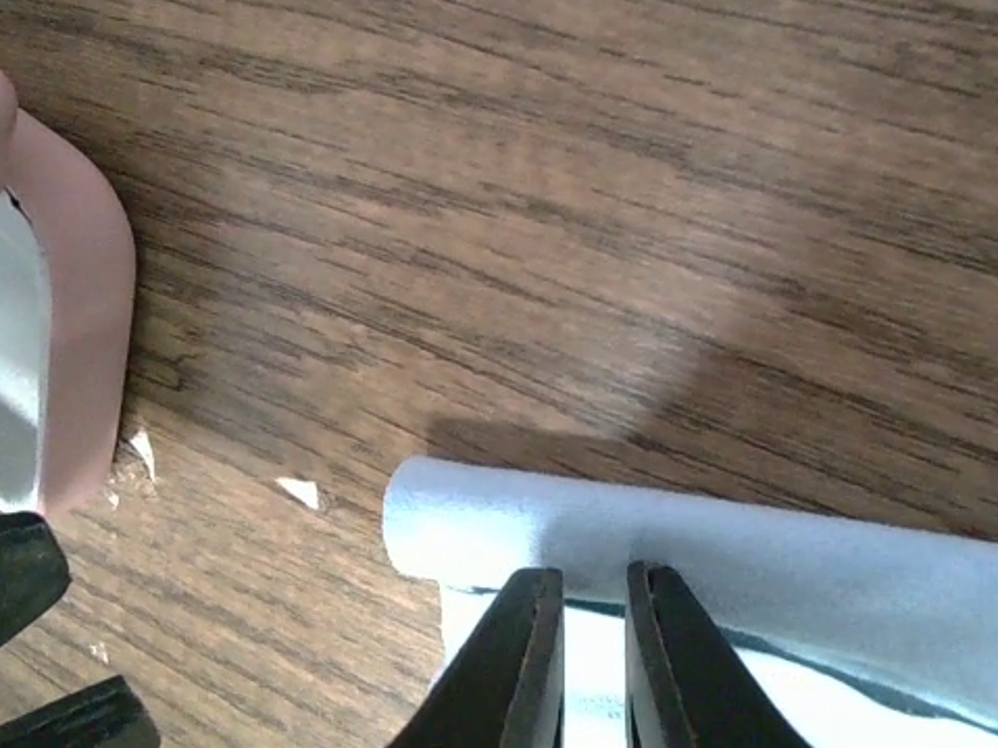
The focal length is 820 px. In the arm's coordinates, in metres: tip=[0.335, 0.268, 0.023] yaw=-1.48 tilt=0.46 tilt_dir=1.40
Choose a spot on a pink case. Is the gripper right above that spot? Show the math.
Pink case: pixel (7, 288)
Where the gripper would land: (612, 586)
Gap right in the picture ~ -0.118 m
Gap up in the picture ~ 0.023 m
Picture right, in the arm's axes = (cos(yaw), sin(yaw)) = (cos(-1.48), sin(-1.48)) = (0.091, -0.996)
Picture up, in the arm's axes = (-sin(yaw), cos(yaw)) = (0.996, 0.091)
Move = gap right * picture right + gap up * picture up = -0.118 * (0.091, -0.996) + 0.023 * (0.996, 0.091) = (0.012, 0.120) m
New position = tip + move = (0.335, 0.268) + (0.012, 0.120) = (0.347, 0.388) m
Distance to move = sqrt(0.012**2 + 0.120**2) = 0.121 m
Lined up (within 0.02 m)? 0.121 >= 0.02, so no
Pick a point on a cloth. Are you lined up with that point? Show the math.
Cloth: pixel (974, 678)
Where the gripper would land: (612, 586)
Gap right in the picture ~ 0.042 m
Gap up in the picture ~ -0.005 m
Picture right, in the arm's axes = (cos(yaw), sin(yaw)) = (cos(-1.48), sin(-1.48)) = (0.091, -0.996)
Picture up, in the arm's axes = (-sin(yaw), cos(yaw)) = (0.996, 0.091)
Move = gap right * picture right + gap up * picture up = 0.042 * (0.091, -0.996) + (-0.005) * (0.996, 0.091) = (-0.001, -0.042) m
New position = tip + move = (0.335, 0.268) + (-0.001, -0.042) = (0.334, 0.226) m
Distance to move = sqrt((-0.001)**2 + (-0.042)**2) = 0.042 m
Lined up (within 0.02 m)? 0.042 >= 0.02, so no
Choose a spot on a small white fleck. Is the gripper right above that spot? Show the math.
Small white fleck: pixel (303, 490)
Where the gripper would land: (612, 586)
Gap right in the picture ~ -0.055 m
Gap up in the picture ~ -0.003 m
Picture right, in the arm's axes = (cos(yaw), sin(yaw)) = (cos(-1.48), sin(-1.48)) = (0.091, -0.996)
Picture up, in the arm's axes = (-sin(yaw), cos(yaw)) = (0.996, 0.091)
Move = gap right * picture right + gap up * picture up = -0.055 * (0.091, -0.996) + (-0.003) * (0.996, 0.091) = (-0.008, 0.055) m
New position = tip + move = (0.335, 0.268) + (-0.008, 0.055) = (0.327, 0.323) m
Distance to move = sqrt((-0.008)**2 + 0.055**2) = 0.056 m
Lined up (within 0.02 m)? 0.056 >= 0.02, so no
